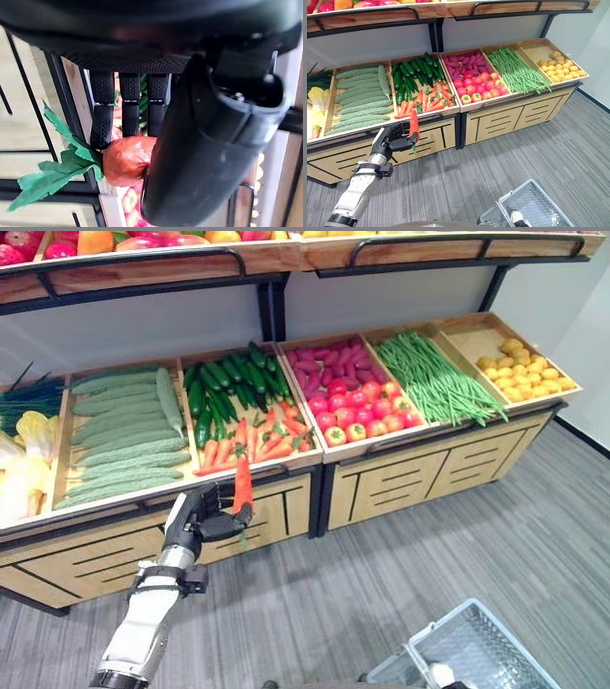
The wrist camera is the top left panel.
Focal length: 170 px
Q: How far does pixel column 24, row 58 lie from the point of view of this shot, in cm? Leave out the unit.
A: 44.5
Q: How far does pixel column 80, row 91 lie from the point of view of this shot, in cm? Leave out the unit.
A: 42.1
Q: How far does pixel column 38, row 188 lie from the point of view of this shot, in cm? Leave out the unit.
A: 13.1
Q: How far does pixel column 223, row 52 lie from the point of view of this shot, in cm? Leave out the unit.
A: 5.3
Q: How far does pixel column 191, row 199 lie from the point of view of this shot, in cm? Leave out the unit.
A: 7.1
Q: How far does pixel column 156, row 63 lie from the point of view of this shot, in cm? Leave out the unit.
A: 9.5
